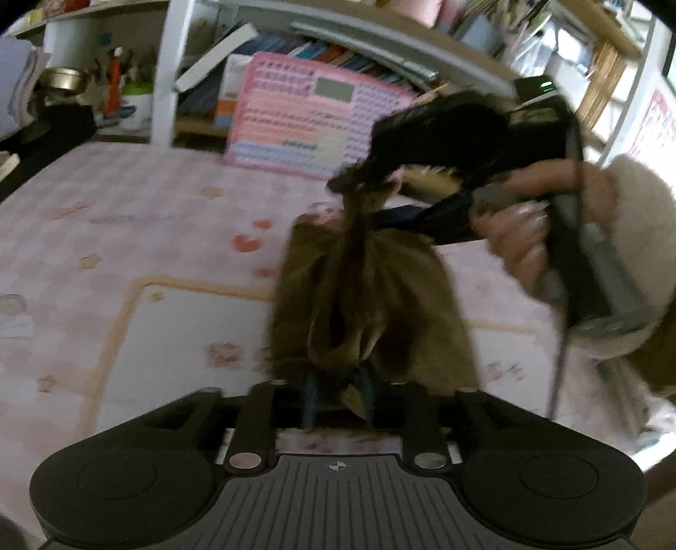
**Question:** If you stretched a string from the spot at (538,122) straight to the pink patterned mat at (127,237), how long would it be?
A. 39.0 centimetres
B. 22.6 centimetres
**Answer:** A

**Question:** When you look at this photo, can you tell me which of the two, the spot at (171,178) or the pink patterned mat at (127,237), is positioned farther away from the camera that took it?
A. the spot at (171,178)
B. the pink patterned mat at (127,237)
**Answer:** A

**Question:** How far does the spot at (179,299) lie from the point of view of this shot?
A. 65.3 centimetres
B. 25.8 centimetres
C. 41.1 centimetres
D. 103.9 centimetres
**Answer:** B

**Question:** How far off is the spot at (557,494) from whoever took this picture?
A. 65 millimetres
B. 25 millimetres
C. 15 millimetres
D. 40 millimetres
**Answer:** D

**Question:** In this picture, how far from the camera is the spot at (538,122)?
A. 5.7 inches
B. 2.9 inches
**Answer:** A

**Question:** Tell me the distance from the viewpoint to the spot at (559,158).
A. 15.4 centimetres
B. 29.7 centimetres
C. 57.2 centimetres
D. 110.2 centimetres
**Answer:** A

